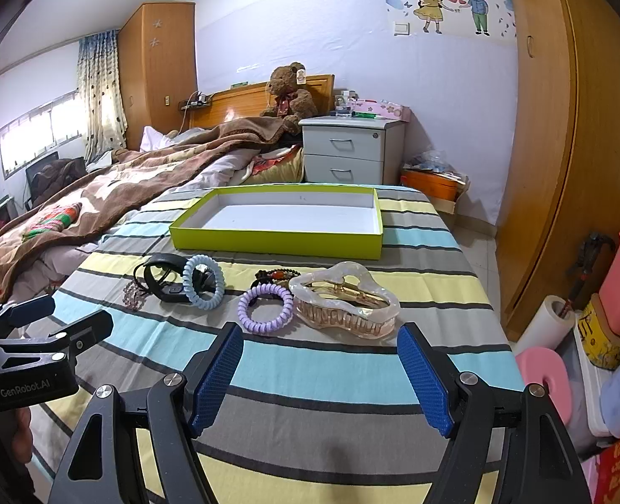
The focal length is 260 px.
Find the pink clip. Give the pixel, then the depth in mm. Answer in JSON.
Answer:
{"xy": [132, 294], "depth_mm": 253}

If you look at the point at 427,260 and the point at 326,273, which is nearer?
the point at 326,273

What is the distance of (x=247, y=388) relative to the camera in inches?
6.49

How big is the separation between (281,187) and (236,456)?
1.248 ft

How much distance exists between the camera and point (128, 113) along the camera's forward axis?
1857 millimetres

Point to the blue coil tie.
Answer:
[204, 282]

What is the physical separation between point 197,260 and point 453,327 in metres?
0.245

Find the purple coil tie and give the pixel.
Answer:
[264, 308]

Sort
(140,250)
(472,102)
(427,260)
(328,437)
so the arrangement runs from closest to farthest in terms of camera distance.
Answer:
(328,437), (427,260), (140,250), (472,102)

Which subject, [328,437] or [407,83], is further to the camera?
[407,83]

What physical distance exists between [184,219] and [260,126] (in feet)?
3.485

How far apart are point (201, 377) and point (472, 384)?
0.293ft

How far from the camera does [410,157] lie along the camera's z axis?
1.333m

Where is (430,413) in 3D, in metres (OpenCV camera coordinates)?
(0.041, 0.055, 0.068)

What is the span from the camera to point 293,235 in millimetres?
285

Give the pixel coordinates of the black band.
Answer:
[163, 279]

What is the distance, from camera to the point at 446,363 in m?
0.077

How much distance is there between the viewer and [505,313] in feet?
2.297

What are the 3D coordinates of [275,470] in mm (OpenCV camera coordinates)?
(-22, 131, 113)

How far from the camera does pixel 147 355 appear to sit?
0.604ft

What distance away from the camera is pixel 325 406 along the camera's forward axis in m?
0.152
